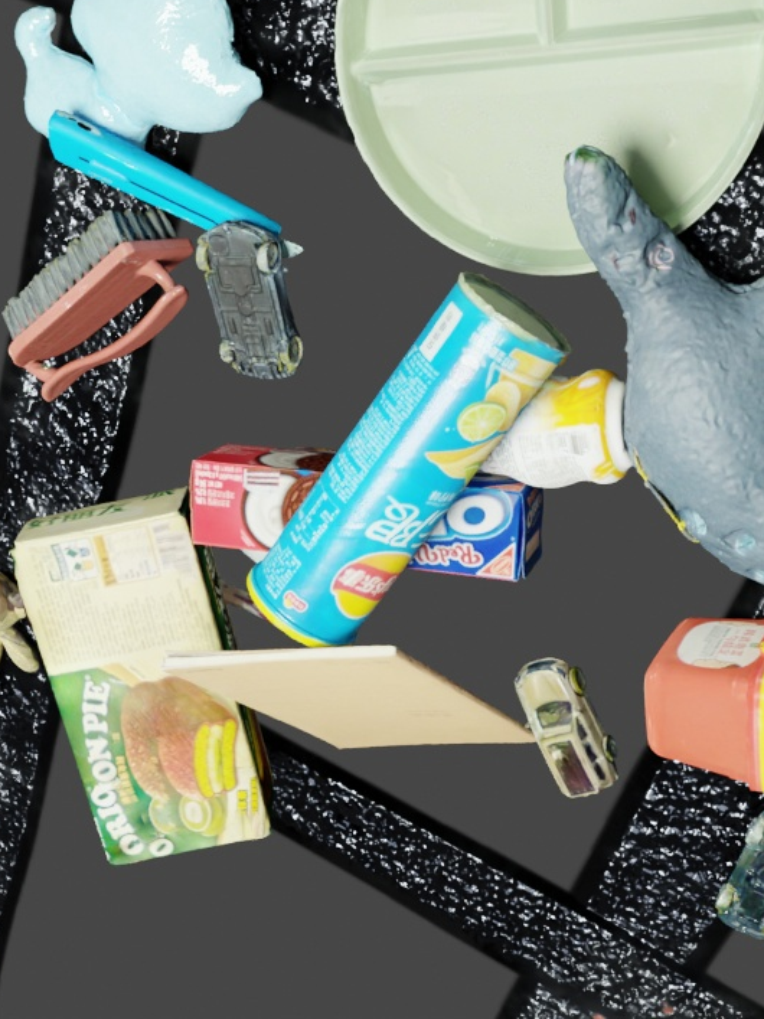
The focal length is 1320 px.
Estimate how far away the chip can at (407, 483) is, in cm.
71.1
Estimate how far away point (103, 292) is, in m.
0.795
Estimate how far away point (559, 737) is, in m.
0.806
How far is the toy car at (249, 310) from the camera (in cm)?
79.1
